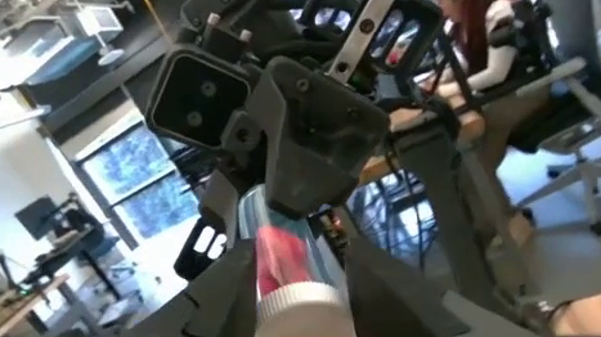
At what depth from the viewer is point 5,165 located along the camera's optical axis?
159.38 inches

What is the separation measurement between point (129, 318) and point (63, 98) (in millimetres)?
2677

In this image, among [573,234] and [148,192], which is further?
[148,192]

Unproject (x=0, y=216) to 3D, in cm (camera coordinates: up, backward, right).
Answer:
(-46.1, -372.6, -289.2)

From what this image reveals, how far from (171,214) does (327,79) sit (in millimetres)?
5065

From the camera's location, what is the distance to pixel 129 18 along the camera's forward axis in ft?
14.674

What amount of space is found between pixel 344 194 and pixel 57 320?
3.964 meters

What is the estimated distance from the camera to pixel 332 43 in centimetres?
20.0

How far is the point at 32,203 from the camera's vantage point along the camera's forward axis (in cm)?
369.9

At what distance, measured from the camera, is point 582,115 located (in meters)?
1.994

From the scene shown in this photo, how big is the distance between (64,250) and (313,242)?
4149mm

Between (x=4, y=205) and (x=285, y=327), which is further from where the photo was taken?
(x=4, y=205)

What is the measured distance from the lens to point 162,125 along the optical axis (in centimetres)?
21.3

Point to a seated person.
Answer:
(484, 27)

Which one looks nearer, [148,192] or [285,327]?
[285,327]

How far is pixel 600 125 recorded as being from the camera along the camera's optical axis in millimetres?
1957

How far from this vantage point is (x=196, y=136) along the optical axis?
0.219m

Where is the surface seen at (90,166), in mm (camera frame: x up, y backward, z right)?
(27, -4825, -2542)
